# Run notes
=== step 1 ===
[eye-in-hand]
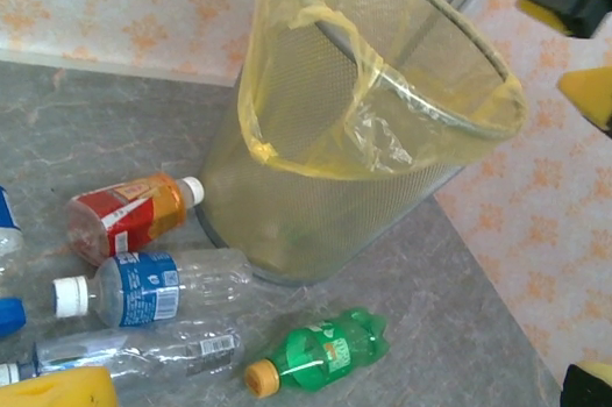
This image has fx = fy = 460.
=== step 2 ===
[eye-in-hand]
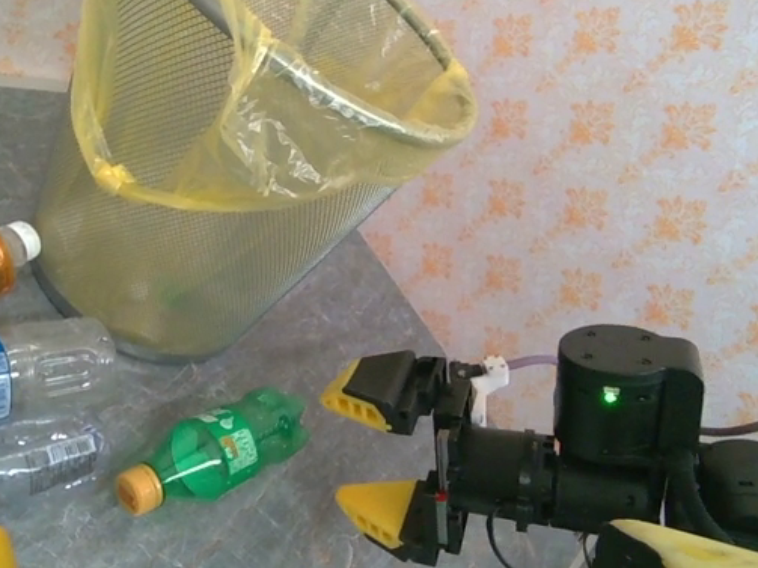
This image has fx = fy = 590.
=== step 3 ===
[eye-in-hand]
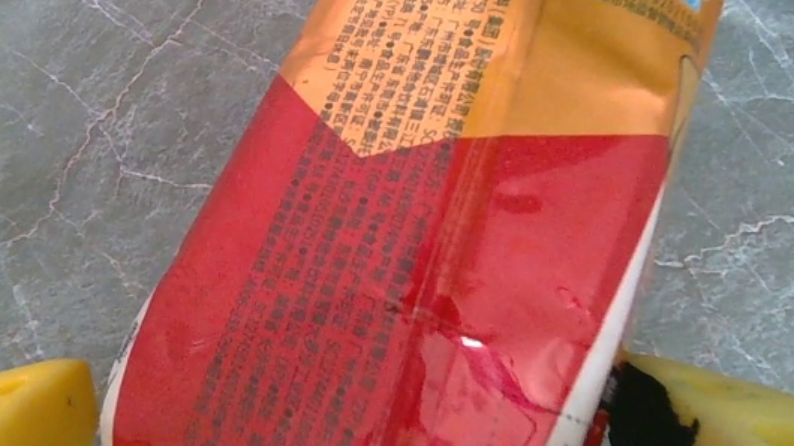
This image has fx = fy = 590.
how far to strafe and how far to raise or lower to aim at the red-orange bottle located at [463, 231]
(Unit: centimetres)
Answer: Right by 1.2 centimetres and up by 4.0 centimetres
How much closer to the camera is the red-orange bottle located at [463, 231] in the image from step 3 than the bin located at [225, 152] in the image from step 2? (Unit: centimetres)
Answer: 22.5 centimetres
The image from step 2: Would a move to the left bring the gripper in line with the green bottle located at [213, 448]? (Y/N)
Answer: Y
